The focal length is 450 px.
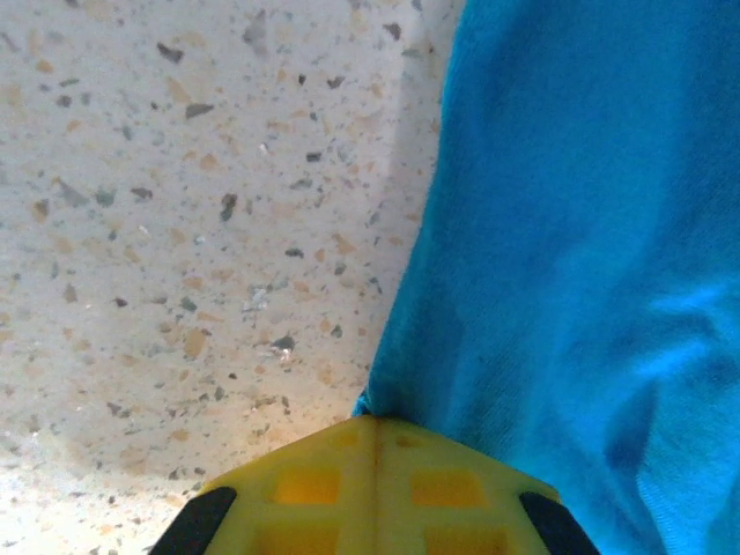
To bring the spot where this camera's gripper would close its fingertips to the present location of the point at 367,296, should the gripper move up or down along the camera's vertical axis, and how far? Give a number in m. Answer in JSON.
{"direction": "up", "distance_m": 0.031}

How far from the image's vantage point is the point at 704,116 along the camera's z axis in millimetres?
81

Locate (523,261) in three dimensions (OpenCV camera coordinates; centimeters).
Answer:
(2.9, -0.3, 8.5)

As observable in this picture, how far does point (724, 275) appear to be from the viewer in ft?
0.30

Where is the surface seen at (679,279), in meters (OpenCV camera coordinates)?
(0.063, 0.000, 0.091)

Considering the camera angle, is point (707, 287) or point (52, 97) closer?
point (52, 97)

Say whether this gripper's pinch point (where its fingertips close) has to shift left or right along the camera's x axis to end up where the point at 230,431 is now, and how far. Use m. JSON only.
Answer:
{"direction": "left", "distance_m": 0.028}

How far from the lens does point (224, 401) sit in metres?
0.08

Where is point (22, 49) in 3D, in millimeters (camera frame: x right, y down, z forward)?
(-43, -28, 55)

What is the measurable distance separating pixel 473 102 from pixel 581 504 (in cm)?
9.5

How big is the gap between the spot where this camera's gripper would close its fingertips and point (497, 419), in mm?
26

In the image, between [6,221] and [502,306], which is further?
[502,306]

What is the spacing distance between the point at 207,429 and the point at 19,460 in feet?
0.10

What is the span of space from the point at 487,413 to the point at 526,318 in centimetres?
2.2

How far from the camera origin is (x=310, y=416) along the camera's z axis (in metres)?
0.09

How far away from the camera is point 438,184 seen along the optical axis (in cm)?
7.6

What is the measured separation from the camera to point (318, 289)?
7.7 cm

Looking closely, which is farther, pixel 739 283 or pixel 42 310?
pixel 739 283

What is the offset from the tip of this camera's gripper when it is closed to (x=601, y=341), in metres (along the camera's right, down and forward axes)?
(0.048, -0.021, 0.002)

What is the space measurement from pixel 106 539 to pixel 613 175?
12.0 centimetres

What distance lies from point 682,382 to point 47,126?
0.13 metres

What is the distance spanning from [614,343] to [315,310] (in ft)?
0.21

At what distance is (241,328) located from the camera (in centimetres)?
7.7

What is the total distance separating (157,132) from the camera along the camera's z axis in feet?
0.20

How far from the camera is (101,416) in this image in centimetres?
7.7
